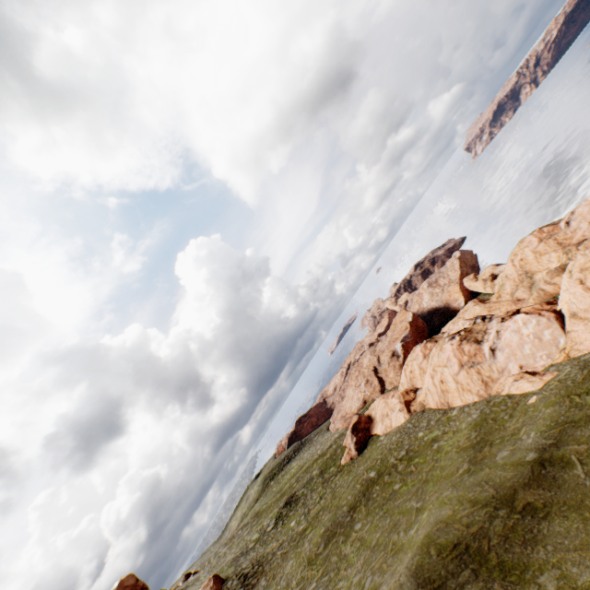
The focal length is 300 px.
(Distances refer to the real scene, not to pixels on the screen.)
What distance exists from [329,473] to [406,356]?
2965 centimetres

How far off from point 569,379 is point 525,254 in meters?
33.9

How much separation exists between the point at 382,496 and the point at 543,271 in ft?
130

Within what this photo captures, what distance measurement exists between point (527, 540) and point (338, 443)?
165 ft

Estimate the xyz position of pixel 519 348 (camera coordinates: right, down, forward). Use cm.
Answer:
(2132, 503, 2802)

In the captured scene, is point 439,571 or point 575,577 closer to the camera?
point 575,577

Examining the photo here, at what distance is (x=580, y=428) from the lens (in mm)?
16125

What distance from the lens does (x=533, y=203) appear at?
262 feet

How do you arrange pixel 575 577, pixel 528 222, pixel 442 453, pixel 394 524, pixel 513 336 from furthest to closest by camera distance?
pixel 528 222, pixel 513 336, pixel 442 453, pixel 394 524, pixel 575 577

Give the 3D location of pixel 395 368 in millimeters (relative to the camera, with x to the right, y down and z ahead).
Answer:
(22166, 16242, 65375)

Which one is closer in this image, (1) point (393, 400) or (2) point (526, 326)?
(2) point (526, 326)

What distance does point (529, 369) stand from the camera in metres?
27.0

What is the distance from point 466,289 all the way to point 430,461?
6093 cm

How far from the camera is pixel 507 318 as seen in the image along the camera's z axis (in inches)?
1212

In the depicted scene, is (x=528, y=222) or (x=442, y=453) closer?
(x=442, y=453)

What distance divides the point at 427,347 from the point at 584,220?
2813 centimetres

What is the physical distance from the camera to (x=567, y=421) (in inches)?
680

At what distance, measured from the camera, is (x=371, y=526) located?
2523 centimetres

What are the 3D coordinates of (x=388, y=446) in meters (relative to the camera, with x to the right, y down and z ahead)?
(11.84, 19.18, 37.31)

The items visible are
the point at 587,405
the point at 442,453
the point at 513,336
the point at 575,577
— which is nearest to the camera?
the point at 575,577

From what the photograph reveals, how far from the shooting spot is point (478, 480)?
17594mm

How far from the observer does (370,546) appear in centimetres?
2283

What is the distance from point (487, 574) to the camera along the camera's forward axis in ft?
39.4
